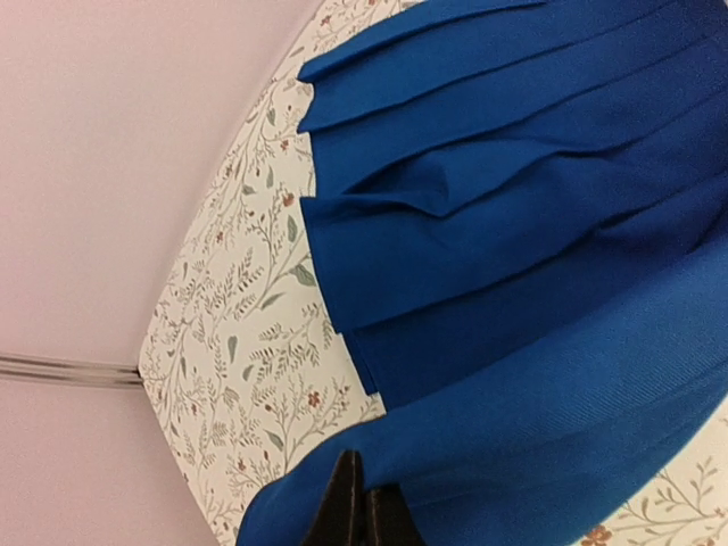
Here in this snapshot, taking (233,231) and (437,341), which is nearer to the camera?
(437,341)

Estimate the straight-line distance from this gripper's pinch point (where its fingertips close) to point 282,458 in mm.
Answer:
287

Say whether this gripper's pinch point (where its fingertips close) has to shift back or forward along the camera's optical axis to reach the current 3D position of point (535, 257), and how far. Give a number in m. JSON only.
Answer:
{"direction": "forward", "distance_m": 0.121}

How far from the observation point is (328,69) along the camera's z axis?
36.5 cm

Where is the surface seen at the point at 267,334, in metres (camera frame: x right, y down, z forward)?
(-0.093, 0.067, 0.377)

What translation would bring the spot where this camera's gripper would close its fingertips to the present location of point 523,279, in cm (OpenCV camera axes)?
(9.7, -4.5, 12.5)

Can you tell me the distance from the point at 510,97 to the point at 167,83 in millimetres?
406

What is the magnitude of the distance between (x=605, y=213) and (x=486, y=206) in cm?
7.7

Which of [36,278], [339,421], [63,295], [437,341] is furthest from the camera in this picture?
[63,295]

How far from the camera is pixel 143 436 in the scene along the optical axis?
0.511 metres

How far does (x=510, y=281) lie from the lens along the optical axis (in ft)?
0.733

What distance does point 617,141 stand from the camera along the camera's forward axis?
0.200 m

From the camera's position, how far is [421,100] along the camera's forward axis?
29.7 cm

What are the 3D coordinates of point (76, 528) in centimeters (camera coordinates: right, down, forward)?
(-34.3, 31.5, 30.7)

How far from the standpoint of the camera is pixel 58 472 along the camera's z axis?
0.354 meters

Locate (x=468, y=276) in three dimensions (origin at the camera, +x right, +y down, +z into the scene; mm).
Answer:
(67, 6, 237)

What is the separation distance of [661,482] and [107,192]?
0.630m

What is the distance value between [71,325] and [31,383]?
0.122 meters

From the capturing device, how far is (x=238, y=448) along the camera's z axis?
378mm

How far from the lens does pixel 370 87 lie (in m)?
0.331

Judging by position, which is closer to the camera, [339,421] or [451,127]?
[451,127]

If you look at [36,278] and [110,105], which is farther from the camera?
[36,278]

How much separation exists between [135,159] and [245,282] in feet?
0.767

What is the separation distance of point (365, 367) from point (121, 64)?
442mm

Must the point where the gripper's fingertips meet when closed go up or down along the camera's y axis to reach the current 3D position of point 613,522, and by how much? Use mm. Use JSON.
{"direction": "down", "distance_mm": 106}

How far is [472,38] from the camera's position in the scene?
10.65 inches

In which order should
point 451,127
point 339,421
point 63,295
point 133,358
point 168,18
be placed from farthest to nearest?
point 133,358 > point 63,295 > point 168,18 > point 339,421 > point 451,127
